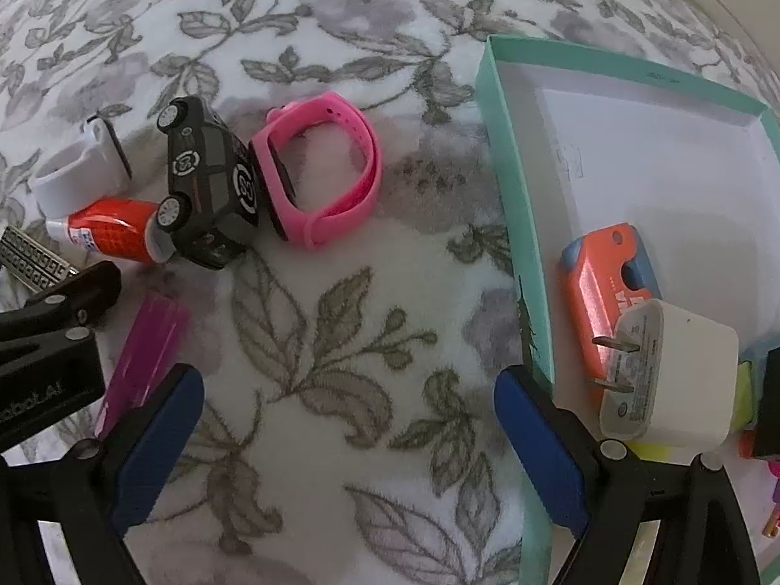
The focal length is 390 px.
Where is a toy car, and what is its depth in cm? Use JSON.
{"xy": [209, 209], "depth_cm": 12.2}
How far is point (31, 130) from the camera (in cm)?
18.6
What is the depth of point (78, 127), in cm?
18.1
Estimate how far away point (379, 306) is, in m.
0.14
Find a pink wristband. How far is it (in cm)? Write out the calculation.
Location: (332, 220)
Edges: (263, 187), (380, 152)
Size in pixels = √((380 - 263)² + (187 - 152)²) = 122 px
True size ≈ 4.6 cm
Distance from the camera = focal length · true size / size in pixels = 390 · 4.6 / 122 = 14.7 cm
